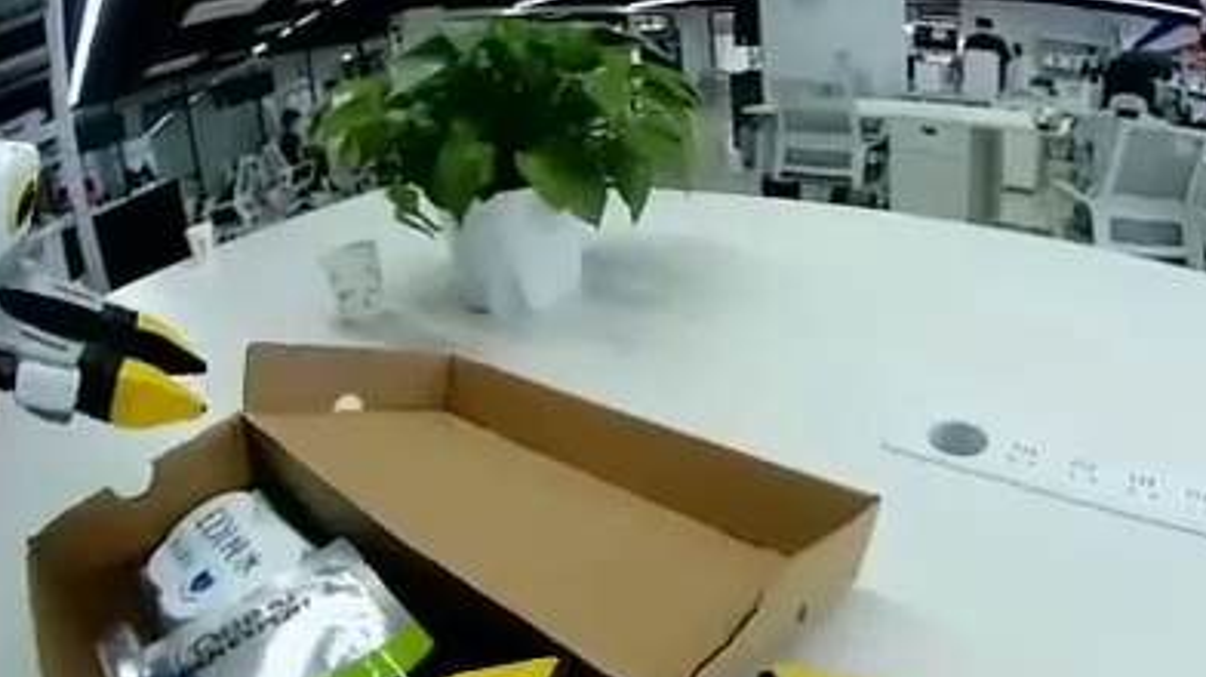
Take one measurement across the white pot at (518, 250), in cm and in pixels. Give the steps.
True size ~ 14.4 cm
Edge pixels: (457, 270), (589, 229)
Size in the image = sqrt((589 - 457)**2 + (270 - 229)**2) = 138 px
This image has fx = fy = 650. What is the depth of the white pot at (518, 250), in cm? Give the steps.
Depth = focal length * true size / size in the image = 650 * 14.4 / 138 = 67.8 cm
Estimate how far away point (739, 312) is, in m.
0.607
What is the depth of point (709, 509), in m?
0.310
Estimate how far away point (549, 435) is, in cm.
37.1
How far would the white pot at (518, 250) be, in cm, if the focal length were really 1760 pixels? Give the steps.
Depth = focal length * true size / size in the image = 1760 * 14.4 / 138 = 183.7 cm
